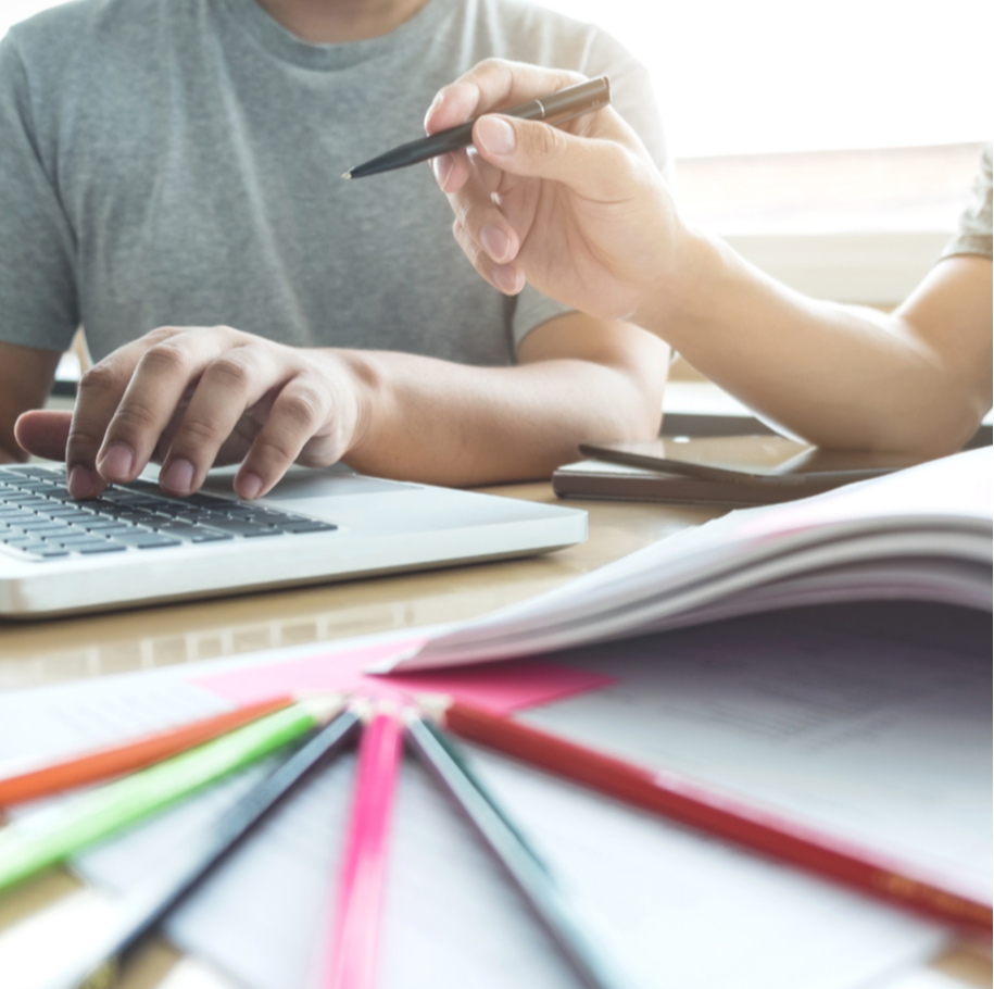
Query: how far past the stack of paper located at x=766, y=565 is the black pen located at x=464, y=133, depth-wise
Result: 280 mm more distance.
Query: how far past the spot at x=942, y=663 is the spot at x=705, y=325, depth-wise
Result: 348 mm more distance.
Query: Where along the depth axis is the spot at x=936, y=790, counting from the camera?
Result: I'd say 455 mm.
